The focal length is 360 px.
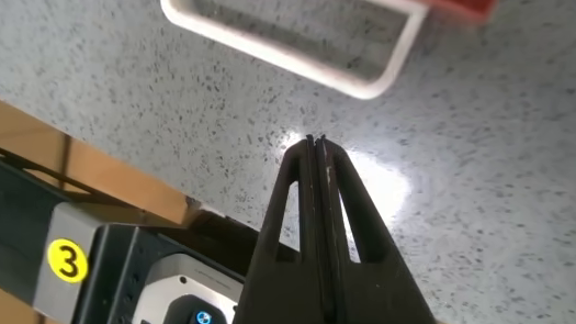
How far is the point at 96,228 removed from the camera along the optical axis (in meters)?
0.354

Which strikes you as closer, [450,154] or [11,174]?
[450,154]

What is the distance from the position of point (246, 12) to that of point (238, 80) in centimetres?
4.5

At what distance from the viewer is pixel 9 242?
0.389m

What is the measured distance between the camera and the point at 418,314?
2.63 inches

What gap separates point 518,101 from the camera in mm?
206

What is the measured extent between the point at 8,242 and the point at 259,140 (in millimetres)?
337

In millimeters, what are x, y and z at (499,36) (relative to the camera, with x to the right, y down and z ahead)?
(119, -70, 201)

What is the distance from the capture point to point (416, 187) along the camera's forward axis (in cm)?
23.5

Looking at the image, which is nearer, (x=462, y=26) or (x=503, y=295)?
(x=462, y=26)

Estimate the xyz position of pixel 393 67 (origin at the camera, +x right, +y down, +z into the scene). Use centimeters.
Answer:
(5.5, -5.0, 18.8)

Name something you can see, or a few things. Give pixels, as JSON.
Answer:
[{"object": "handle", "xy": [286, 51]}]

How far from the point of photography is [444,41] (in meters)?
0.209

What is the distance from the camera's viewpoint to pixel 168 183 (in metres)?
0.289

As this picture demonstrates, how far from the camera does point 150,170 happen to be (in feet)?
0.951

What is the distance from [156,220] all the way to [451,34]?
33.3 centimetres

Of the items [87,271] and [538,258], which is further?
[87,271]

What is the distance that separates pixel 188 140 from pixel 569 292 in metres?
0.279
